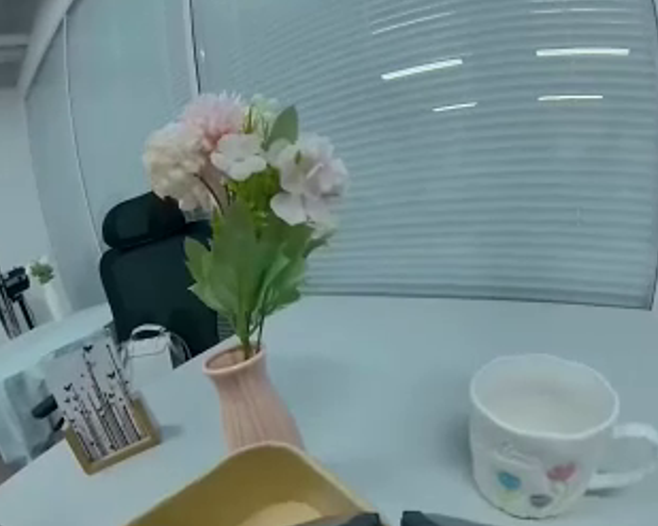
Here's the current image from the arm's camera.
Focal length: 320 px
How much distance lies between point (x=367, y=343) and point (x=420, y=148), point to point? I need it in m. Number only.
=> 0.407
Checking: how far is point (x=367, y=343) from my camera right now? I need it in m. Number only.
=> 0.494
Which is the closer of the two, point (x=599, y=348) or point (x=282, y=94)?
=> point (x=599, y=348)
